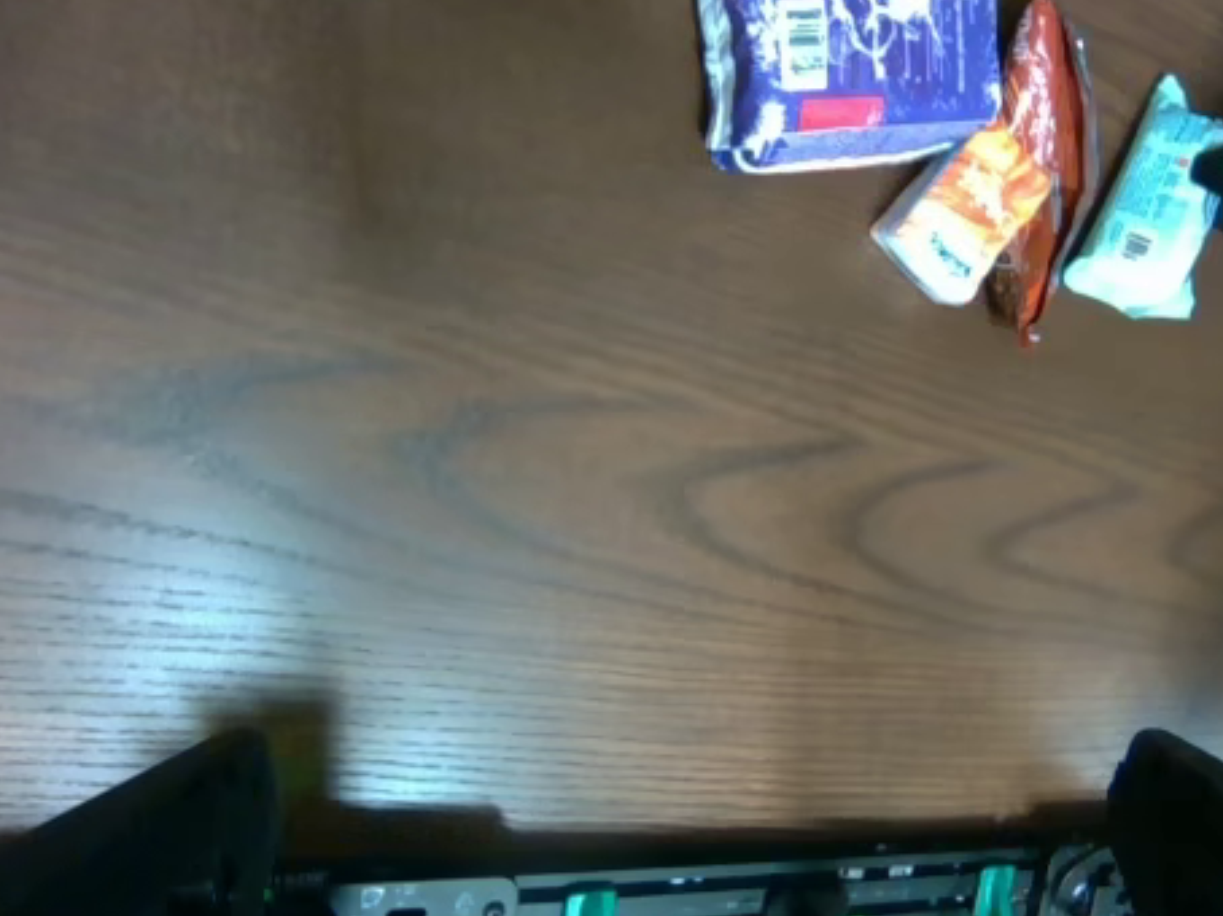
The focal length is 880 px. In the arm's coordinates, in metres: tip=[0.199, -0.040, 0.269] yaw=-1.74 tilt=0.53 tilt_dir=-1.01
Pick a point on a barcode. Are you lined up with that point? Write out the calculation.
Barcode: pixel (796, 52)
Where the gripper would land: (405, 478)
Offset right in the image ≈ 0.142 m
Offset up in the image ≈ 0.166 m
Image right, in the arm's axes = (cos(yaw), sin(yaw)) = (cos(-1.74), sin(-1.74)) = (-0.168, -0.986)
Image up, in the arm's axes = (-sin(yaw), cos(yaw)) = (0.986, -0.168)
Move = offset right × image right + offset up × image up = 0.142 × (-0.168, -0.986) + 0.166 × (0.986, -0.168) = (0.140, -0.168) m
Goal = tip + move = (0.199, -0.040) + (0.140, -0.168) = (0.339, -0.208) m
Length of the move = √(0.140² + (-0.168)²) = 0.219 m
Lined up (within 0.02 m)? 0.219 ≥ 0.02, so no
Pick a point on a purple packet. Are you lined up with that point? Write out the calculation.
Purple packet: pixel (855, 71)
Where the gripper would land: (405, 478)
Offset right in the image ≈ 0.170 m
Offset up in the image ≈ 0.164 m
Image right, in the arm's axes = (cos(yaw), sin(yaw)) = (cos(-1.74), sin(-1.74)) = (-0.168, -0.986)
Image up, in the arm's axes = (-sin(yaw), cos(yaw)) = (0.986, -0.168)
Move = offset right × image right + offset up × image up = 0.170 × (-0.168, -0.986) + 0.164 × (0.986, -0.168) = (0.133, -0.195) m
Goal = tip + move = (0.199, -0.040) + (0.133, -0.195) = (0.332, -0.235) m
Length of the move = √(0.133² + (-0.195)²) = 0.236 m
Lined up (within 0.02 m)? 0.236 ≥ 0.02, so no
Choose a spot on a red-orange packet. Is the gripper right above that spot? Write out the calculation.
Red-orange packet: pixel (1046, 98)
Where the gripper would land: (405, 478)
Offset right in the image ≈ 0.289 m
Offset up in the image ≈ 0.173 m
Image right, in the arm's axes = (cos(yaw), sin(yaw)) = (cos(-1.74), sin(-1.74)) = (-0.168, -0.986)
Image up, in the arm's axes = (-sin(yaw), cos(yaw)) = (0.986, -0.168)
Move = offset right × image right + offset up × image up = 0.289 × (-0.168, -0.986) + 0.173 × (0.986, -0.168) = (0.122, -0.314) m
Goal = tip + move = (0.199, -0.040) + (0.122, -0.314) = (0.321, -0.354) m
Length of the move = √(0.122² + (-0.314)²) = 0.337 m
Lined up (within 0.02 m)? 0.337 ≥ 0.02, so no
